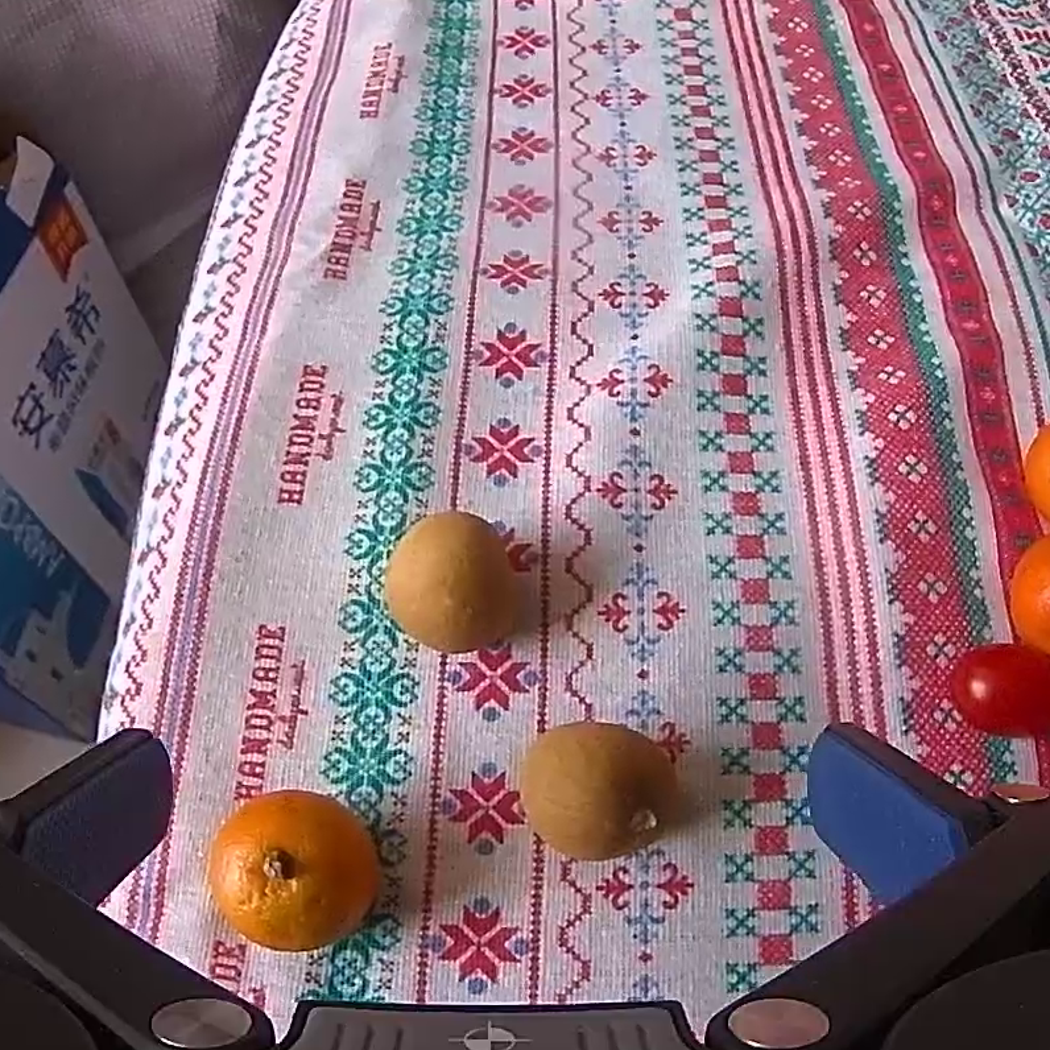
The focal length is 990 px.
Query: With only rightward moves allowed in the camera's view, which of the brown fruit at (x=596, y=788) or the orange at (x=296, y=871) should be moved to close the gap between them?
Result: The orange.
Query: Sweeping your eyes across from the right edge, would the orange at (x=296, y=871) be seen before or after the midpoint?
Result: After.
